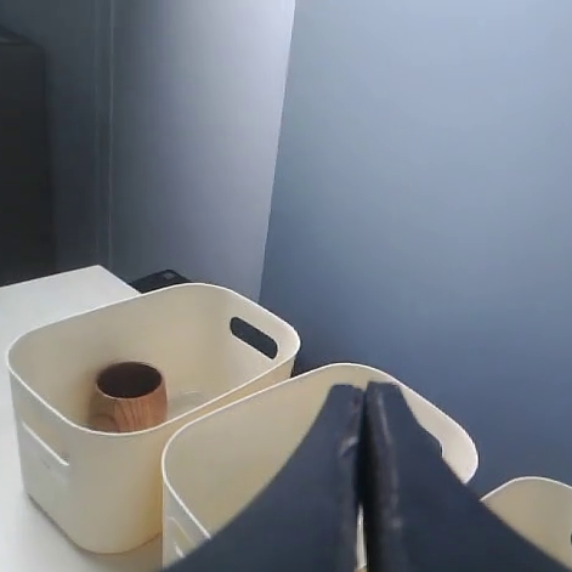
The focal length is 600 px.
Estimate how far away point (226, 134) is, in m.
1.203
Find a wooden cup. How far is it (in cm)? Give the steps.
Pixel: (129, 401)
Opposite edges: (92, 397), (165, 397)
Size in pixels = 165 - 92 = 73 px
Actual size ~ 7.3 cm
Distance = focal length * actual size / size in pixels = 600 * 7.3 / 73 = 60.0 cm
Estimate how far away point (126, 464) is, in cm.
46.3
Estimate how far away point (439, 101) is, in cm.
85.6
